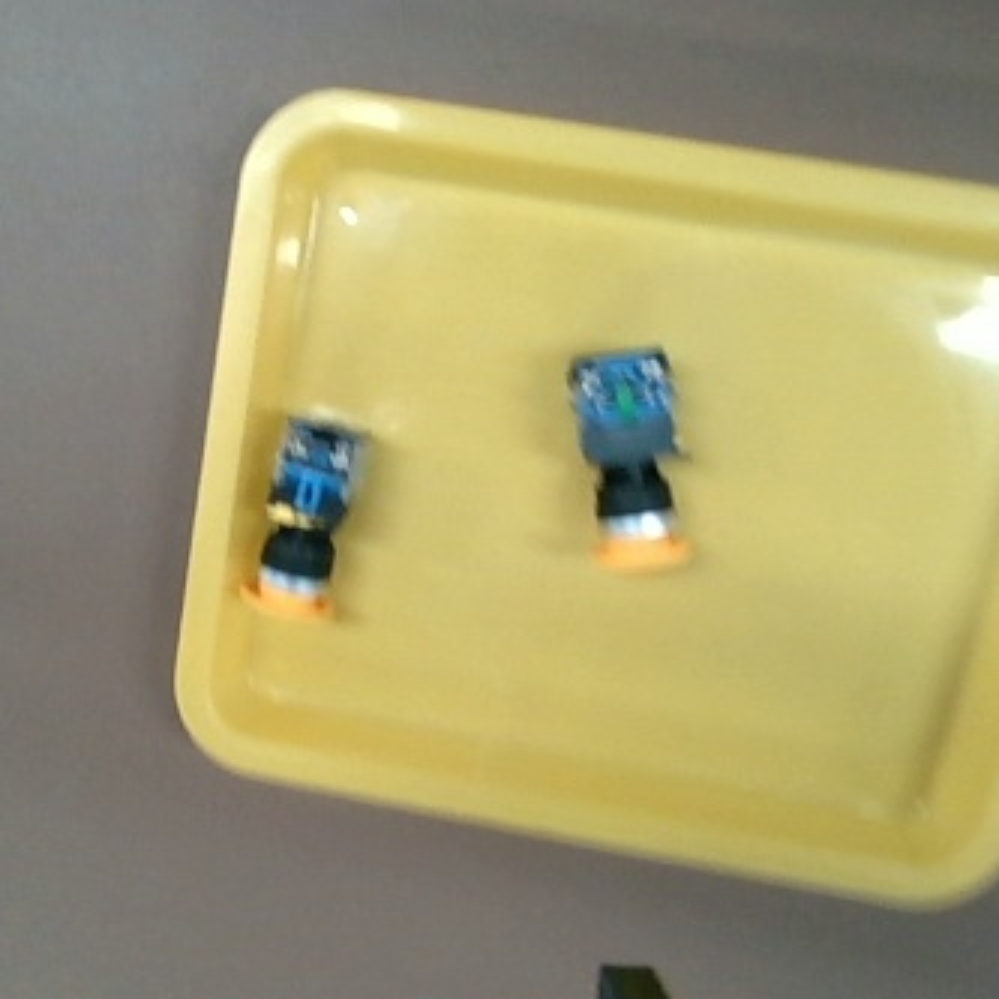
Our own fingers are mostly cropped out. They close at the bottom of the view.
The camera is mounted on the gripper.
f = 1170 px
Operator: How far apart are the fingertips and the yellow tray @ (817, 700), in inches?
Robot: roughly 14.4 in
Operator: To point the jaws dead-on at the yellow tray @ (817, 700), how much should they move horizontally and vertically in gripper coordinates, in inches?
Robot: right by 8.1 in, then down by 1.1 in
